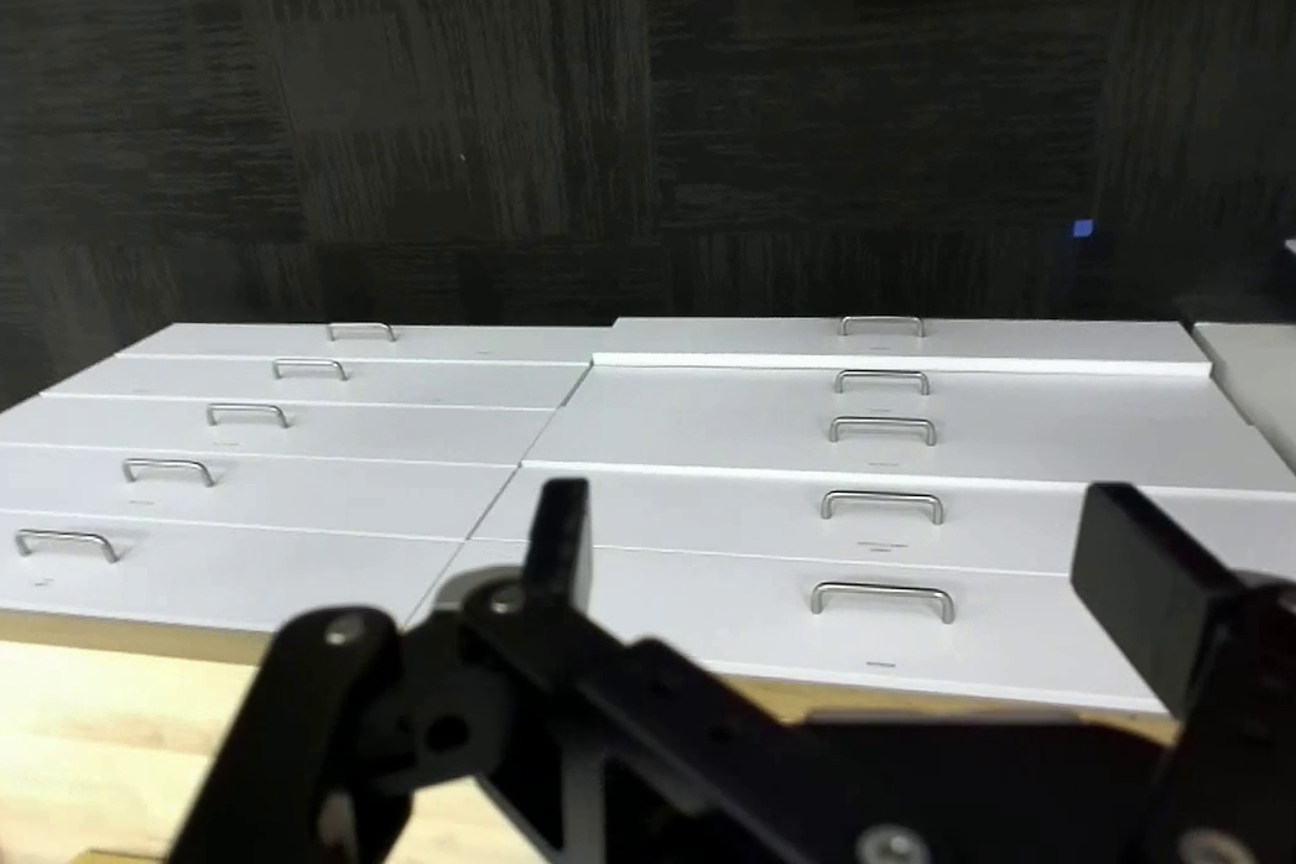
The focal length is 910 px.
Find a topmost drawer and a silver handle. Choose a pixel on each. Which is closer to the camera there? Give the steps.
Topmost drawer: at (857, 342), depth ≈ 122.1 cm
Silver handle: at (825, 589), depth ≈ 72.6 cm
Compare the depths: 72.6 < 122.1
Closer to the camera: silver handle
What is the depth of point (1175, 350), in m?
1.122
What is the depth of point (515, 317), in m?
1.552
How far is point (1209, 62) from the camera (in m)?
1.166
